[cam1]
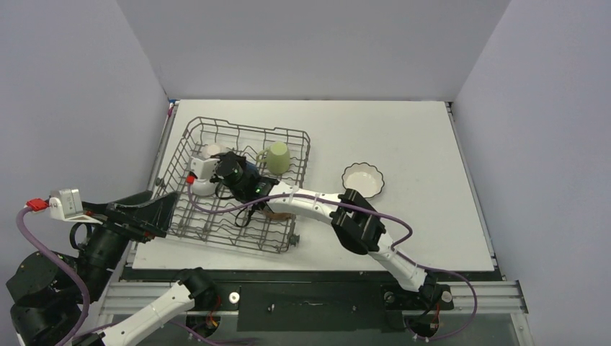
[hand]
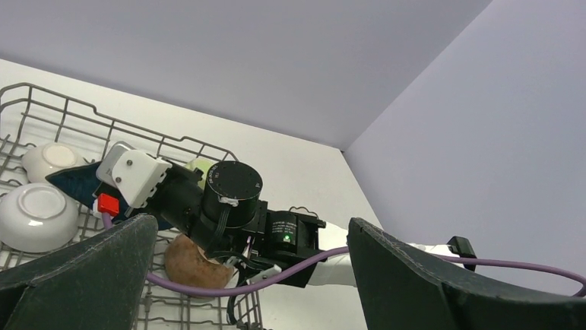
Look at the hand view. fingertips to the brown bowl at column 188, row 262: 0.422 m
